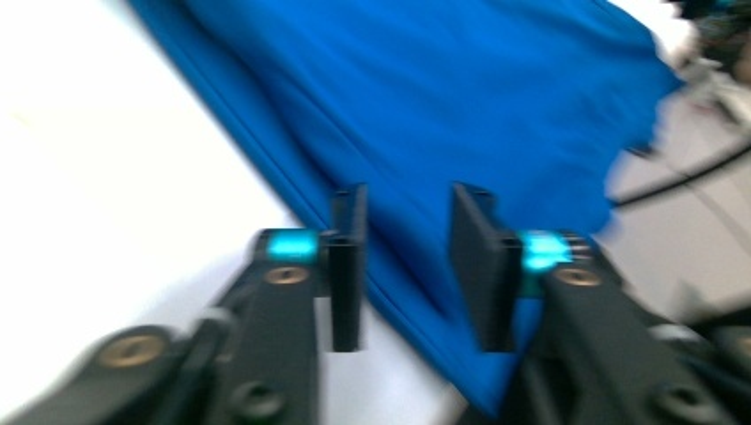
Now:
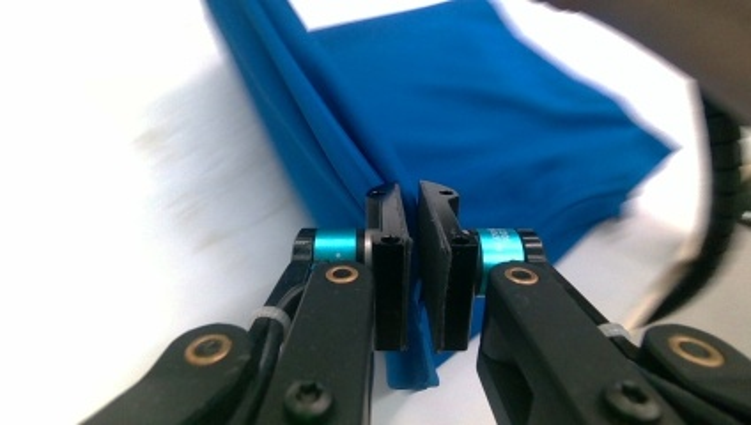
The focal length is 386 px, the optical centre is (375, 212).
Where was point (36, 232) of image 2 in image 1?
[113, 24]
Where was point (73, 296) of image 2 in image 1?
[182, 93]
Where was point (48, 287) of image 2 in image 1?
[152, 82]
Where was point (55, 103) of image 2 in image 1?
out of view
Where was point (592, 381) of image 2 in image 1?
on the gripper
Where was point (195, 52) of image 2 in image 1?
out of view
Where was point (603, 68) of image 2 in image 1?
out of view
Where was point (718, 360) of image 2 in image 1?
on the gripper
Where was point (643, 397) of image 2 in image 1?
on the gripper
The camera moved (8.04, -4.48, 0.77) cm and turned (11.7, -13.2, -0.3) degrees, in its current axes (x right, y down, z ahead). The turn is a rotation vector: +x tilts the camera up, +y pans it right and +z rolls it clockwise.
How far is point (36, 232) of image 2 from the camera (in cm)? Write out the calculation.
In image 1: (113, 24)
Lens distortion: small
Without the rotation = (113, 24) rotated by (-11.7, 13.2, 0.3) degrees = (240, 128)
Disparity in x = 240 − 36 = 204 px
Pixels from centre = 240 − 375 = -135 px
Depth = (focal length × move right − pixels from centre × move ahead) ÷ disparity = (386 × 8.04 − (-135) × 0.77) ÷ 204 = (3103.44 − (-103.95)) ÷ 204 = 3207.39 ÷ 204 = 15.7 cm
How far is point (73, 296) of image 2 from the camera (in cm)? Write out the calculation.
In image 1: (182, 93)
Lens distortion: small
Without the rotation = (182, 93) rotated by (-11.7, 13.2, 0.3) degrees = (289, 181)
Disparity in x = 289 − 73 = 216 px
Pixels from centre = 289 − 375 = -86 px
Depth = (focal length × move right − pixels from centre × move ahead) ÷ disparity = (386 × 8.04 − (-86) × 0.77) ÷ 216 = (3103.44 − (-66.22)) ÷ 216 = 3169.66 ÷ 216 = 14.7 cm
